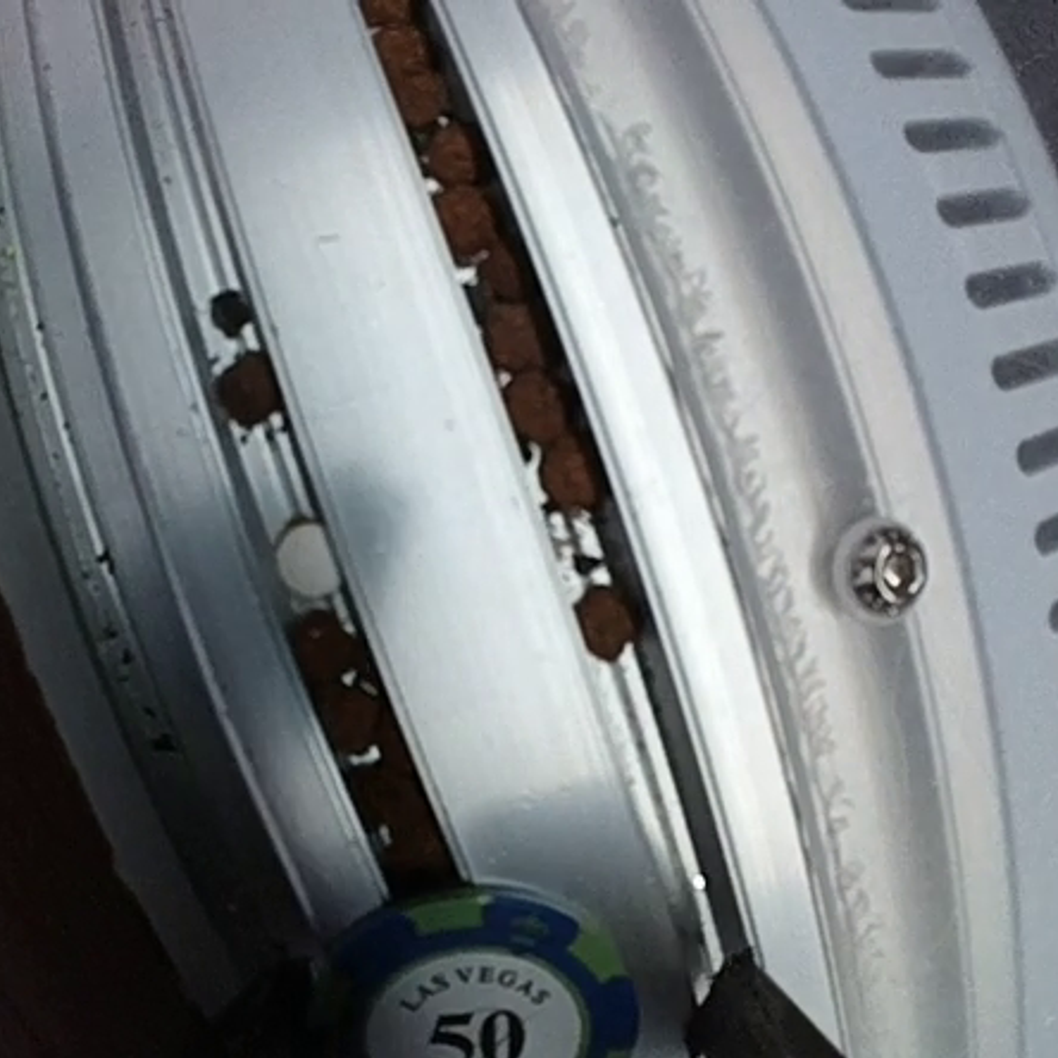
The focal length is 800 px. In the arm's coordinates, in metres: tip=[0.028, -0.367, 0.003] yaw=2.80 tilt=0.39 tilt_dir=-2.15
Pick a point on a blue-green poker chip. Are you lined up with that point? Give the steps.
Blue-green poker chip: at (477, 1011)
Going straight down, the gripper lands at: (511, 1005)
Error right in the picture ≈ -0.004 m
Error up in the picture ≈ 0.006 m
Picture right, in the arm's axes = (cos(yaw), sin(yaw)) = (cos(2.80), sin(2.80)) = (-0.942, 0.335)
Picture up, in the arm's axes = (-sin(yaw), cos(yaw)) = (-0.335, -0.942)
Move = error right × picture right + error up × picture up = -0.004 × (-0.942, 0.335) + 0.006 × (-0.335, -0.942) = (0.002, -0.007) m
Goal = tip + move = (0.028, -0.367) + (0.002, -0.007) = (0.030, -0.374) m
Length of the move = √(0.002² + (-0.007)²) = 0.007 m
Lined up (within 0.02 m)? 0.007 < 0.02, so yes
